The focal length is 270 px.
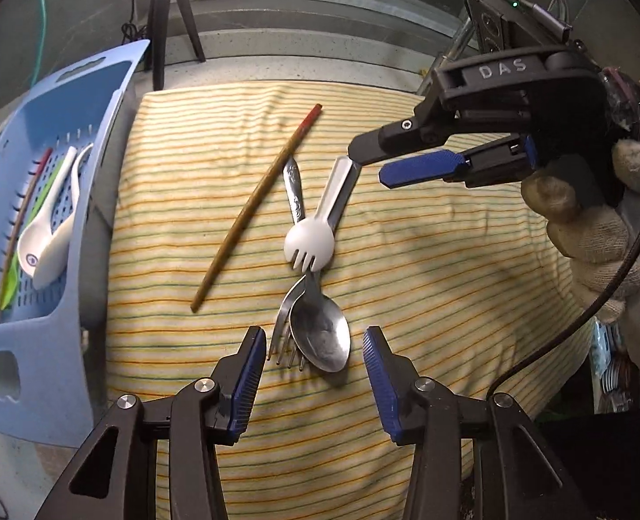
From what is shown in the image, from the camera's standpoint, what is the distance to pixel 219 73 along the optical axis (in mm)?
305

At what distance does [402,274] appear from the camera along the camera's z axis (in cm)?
18.9

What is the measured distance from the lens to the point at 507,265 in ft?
0.71

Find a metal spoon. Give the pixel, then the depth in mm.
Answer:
[320,336], 153 mm

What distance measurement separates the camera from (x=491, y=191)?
257mm

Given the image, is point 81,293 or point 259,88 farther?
point 259,88

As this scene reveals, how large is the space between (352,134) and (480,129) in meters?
0.15

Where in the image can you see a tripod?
(160, 20)

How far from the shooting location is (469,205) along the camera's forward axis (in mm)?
235

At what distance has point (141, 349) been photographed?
0.413 ft

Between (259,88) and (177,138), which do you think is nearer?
(177,138)

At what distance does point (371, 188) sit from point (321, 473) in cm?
20.9

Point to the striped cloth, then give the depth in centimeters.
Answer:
(430,278), 19.2 centimeters

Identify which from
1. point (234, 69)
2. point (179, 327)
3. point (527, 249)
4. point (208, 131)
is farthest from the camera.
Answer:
point (234, 69)

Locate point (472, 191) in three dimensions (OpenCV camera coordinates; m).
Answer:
(0.160, -0.072, 0.247)

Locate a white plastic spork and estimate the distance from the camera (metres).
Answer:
(315, 234), 0.180 metres

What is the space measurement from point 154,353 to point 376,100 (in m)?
0.33

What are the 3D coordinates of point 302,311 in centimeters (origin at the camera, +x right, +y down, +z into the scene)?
(-1.0, 3.0, 15.9)

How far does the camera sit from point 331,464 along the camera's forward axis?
0.412ft

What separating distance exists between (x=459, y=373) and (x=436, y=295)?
6.1cm

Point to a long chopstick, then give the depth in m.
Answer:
(245,212), 0.177 m

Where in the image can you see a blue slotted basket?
[98, 115]

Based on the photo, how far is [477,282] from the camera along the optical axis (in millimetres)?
199
